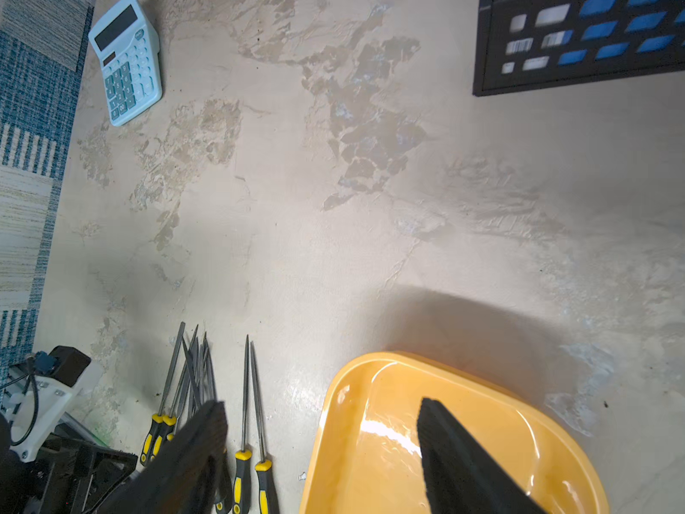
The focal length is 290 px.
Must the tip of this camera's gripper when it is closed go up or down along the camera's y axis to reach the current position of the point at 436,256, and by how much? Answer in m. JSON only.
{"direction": "up", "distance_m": 0.050}

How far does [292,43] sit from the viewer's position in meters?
0.340

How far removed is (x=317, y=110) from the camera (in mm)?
320

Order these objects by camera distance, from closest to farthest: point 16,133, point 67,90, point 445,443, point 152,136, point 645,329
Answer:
1. point 445,443
2. point 645,329
3. point 152,136
4. point 16,133
5. point 67,90

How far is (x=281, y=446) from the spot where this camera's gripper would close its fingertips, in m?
0.256

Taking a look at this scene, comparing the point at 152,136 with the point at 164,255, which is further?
the point at 152,136

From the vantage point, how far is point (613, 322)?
0.718 feet

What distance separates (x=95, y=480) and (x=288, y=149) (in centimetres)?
36.5

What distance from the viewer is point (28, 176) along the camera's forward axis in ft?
1.681

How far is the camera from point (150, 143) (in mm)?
424

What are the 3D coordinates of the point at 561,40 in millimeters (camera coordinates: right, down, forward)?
(144, -134, 202)

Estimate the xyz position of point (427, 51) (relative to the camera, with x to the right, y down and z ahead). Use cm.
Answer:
(8.0, -18.3, 28.0)

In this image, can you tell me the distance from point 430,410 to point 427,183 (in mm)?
215

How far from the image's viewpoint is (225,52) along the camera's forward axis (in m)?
0.380

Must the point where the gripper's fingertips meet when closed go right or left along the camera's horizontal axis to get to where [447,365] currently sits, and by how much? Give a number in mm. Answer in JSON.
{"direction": "right", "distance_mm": 94}

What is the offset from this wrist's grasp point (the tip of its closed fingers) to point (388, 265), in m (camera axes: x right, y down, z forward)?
(0.049, -0.043, 0.183)

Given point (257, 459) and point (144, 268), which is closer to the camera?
point (257, 459)

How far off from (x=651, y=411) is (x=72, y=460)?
17.97 inches

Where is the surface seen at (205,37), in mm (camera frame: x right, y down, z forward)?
(-198, -295, 398)

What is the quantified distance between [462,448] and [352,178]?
0.835 feet

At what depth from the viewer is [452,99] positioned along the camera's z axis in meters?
0.269

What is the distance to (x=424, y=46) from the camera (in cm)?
28.3

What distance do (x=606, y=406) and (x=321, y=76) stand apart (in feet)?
1.209

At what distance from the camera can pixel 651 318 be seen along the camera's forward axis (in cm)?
21.2

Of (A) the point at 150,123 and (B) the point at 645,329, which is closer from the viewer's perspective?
(B) the point at 645,329

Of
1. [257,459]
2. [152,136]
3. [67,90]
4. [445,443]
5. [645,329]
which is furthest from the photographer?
[67,90]

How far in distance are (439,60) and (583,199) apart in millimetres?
165
